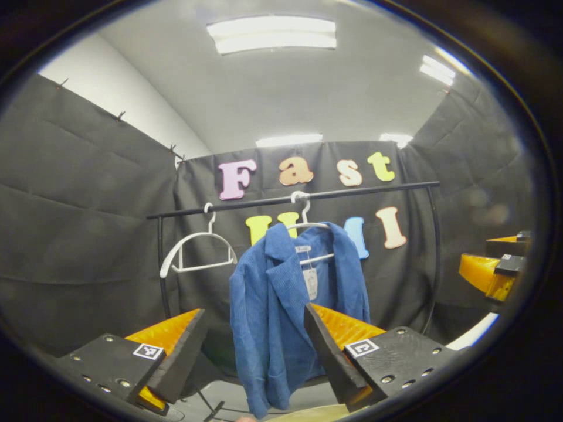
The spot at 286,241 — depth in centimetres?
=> That's 40.7 centimeters.
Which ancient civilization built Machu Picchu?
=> The Inca
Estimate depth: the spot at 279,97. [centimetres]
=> Somewhere near 223.9 centimeters.
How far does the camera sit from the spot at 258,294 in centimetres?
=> Around 35.7 centimeters.
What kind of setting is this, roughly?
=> Indoor booth with dark curtains
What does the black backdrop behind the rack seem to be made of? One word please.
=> Fabric
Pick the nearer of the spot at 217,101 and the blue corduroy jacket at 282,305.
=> The blue corduroy jacket at 282,305 is nearer.
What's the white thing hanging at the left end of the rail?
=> An empty clothes hanger
